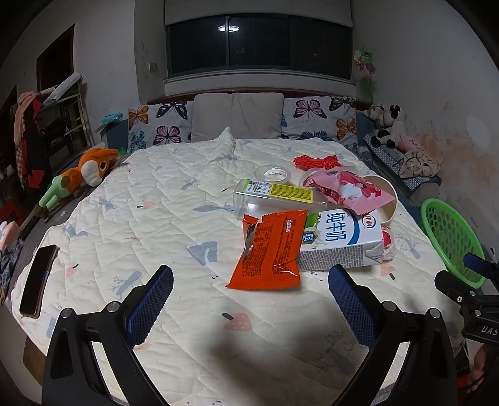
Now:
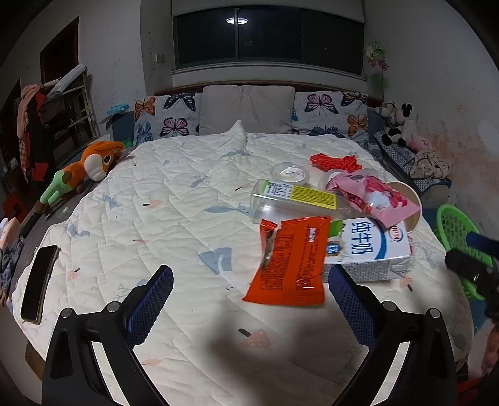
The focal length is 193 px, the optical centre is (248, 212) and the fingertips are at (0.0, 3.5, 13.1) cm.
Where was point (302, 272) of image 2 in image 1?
[278, 258]
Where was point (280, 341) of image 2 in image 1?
[261, 325]
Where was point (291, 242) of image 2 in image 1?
[269, 233]
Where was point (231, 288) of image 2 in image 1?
[216, 277]
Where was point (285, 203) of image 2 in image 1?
[265, 199]
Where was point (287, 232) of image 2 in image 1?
[266, 225]
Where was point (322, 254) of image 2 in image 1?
[298, 242]
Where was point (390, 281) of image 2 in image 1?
[370, 268]
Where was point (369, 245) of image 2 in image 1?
[342, 233]
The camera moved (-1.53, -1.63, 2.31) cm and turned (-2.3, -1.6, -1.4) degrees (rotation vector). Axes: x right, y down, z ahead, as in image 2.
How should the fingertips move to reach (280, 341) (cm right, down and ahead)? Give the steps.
Same point in image 1: (261, 325)
Lens distortion: too large to triangulate
Estimated depth ≈ 15.6 cm
Right of the camera ≈ 3.1 cm
Down from the camera ≈ 12.6 cm
From the fingertips = (right, down, depth) - fingertips = (3.1, 12.6, 15.6) - (0.0, 3.5, 13.1) = (3.1, 9.1, 2.5) cm
Between the fingers? no
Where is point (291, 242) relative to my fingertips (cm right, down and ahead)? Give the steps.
Same point in image 1: (269, 233)
Lens distortion: small
Corrected for the turn = (269, 233) rotated by (2.3, 1.6, 1.4) degrees = (274, 226)
Shift in x = 274 - 291 = -17 px
Pixels from centre = 274 - 248 = 26 px
Depth = (focal length * move right - pixels from centre * move ahead) / shift = (193 * (-1.53) - 26 * 2.31) / (-17) = (-295.29 - 60.06) / (-17) = -355.35 / (-17) = 20.9 cm
Right of the camera ≈ 4.7 cm
Down from the camera ≈ 3.4 cm
From the fingertips = (right, down, depth) - fingertips = (4.7, 3.4, 20.9) - (0.0, 3.5, 13.1) = (4.7, -0.1, 7.8) cm
Between the fingers? no
